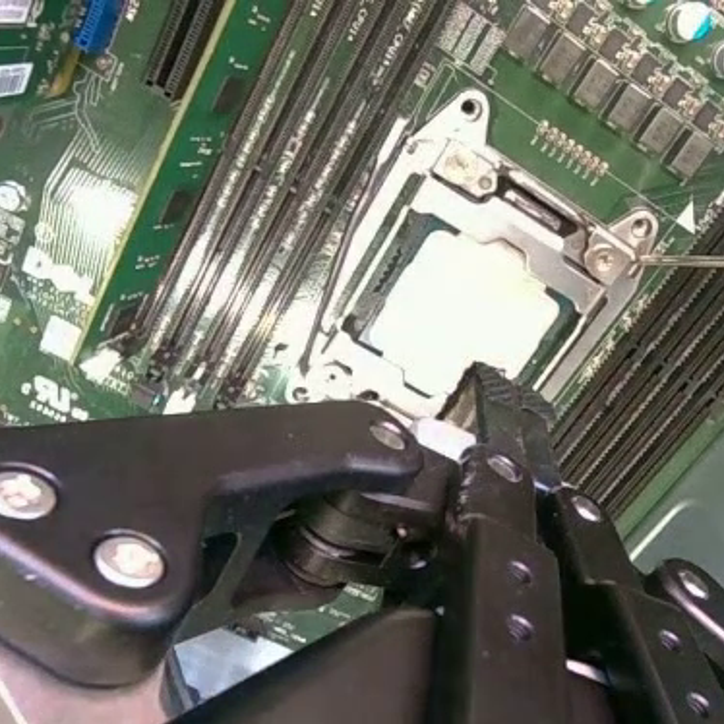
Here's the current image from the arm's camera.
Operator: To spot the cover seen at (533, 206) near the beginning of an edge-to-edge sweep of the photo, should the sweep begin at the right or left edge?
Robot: right
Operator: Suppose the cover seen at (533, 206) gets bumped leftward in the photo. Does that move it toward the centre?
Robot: yes
